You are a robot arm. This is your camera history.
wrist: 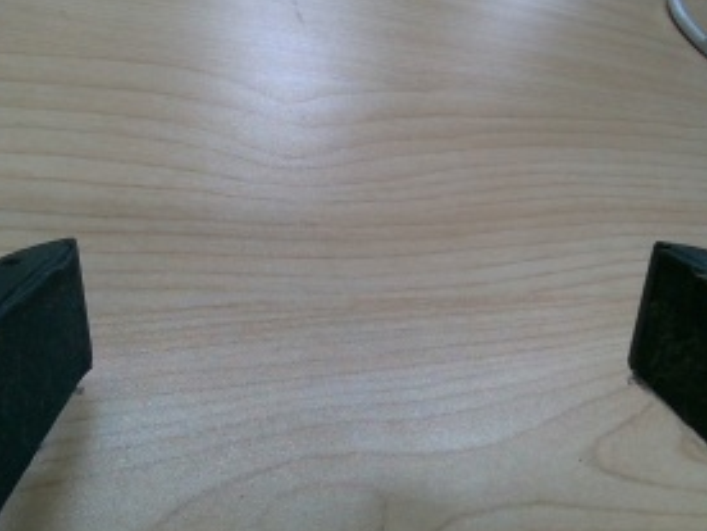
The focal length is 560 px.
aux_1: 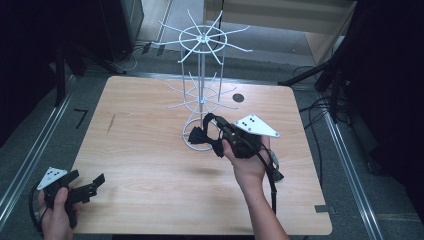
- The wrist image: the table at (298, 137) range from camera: 164 mm
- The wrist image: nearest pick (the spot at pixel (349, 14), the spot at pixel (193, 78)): The spot at pixel (193, 78)
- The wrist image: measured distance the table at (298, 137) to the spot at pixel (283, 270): 49 mm
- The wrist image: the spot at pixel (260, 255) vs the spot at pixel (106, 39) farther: The spot at pixel (106, 39)
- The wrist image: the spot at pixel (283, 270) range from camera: 135 mm
